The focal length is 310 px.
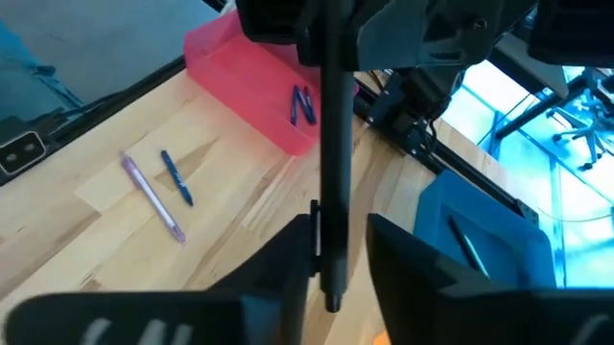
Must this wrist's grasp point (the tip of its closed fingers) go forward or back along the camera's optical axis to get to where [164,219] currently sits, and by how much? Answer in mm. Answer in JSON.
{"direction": "forward", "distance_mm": 272}

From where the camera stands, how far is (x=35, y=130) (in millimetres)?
334

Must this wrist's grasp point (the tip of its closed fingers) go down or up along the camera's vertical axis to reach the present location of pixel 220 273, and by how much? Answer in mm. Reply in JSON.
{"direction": "down", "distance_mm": 104}

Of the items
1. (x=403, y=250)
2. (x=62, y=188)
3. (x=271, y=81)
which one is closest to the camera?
(x=403, y=250)

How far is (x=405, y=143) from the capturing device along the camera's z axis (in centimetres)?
62.3

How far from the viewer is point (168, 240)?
373mm

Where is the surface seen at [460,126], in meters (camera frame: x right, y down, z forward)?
(1.162, -0.367, 2.451)

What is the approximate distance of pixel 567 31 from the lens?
11.9cm

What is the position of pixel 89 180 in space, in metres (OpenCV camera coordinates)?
(-0.267, 0.009, 0.368)

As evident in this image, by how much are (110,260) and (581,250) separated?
313.2cm

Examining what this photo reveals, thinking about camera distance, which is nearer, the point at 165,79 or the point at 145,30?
the point at 165,79

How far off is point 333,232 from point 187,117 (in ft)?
1.412

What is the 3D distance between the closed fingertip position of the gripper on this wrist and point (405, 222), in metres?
0.469

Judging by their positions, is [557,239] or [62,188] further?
[557,239]

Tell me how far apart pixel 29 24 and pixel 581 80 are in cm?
325.3

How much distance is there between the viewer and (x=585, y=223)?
8.530 feet

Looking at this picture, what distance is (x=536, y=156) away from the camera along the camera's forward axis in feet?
9.138

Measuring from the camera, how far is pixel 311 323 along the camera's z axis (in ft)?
1.297

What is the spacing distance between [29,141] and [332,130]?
1.277ft

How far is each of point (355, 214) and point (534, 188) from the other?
8.662 ft

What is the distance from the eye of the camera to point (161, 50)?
1.605m

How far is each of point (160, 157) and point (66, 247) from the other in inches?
5.82

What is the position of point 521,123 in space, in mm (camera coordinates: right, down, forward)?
(1688, -408, 2499)

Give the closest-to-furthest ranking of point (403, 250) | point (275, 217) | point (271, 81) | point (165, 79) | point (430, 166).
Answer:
point (403, 250) < point (275, 217) < point (165, 79) < point (271, 81) < point (430, 166)

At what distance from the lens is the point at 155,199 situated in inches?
15.25

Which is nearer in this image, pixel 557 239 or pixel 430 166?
pixel 430 166

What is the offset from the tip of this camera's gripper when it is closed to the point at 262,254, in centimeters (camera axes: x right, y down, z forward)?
(-2.3, 0.1, -3.5)
